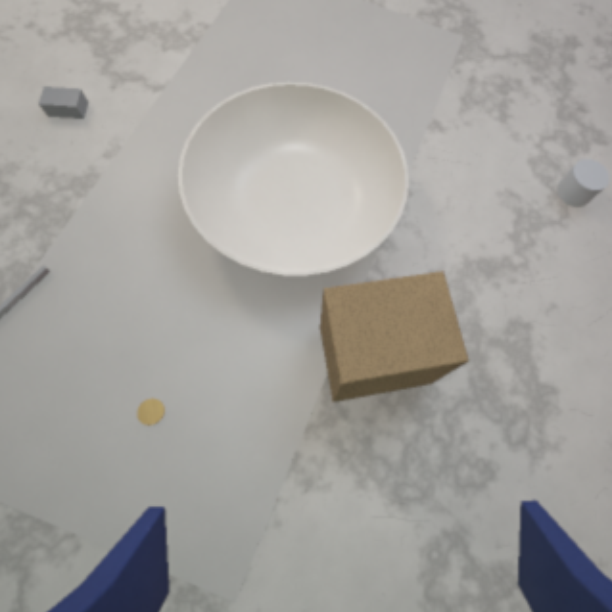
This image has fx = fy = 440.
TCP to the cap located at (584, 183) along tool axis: 0.312 meters
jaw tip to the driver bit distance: 0.359 meters
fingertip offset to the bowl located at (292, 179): 0.047 meters to the left / 0.140 meters up / 0.318 meters forward
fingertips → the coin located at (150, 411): 0.267 meters
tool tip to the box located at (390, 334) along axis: 0.168 meters
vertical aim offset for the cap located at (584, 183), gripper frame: 0.136 meters up
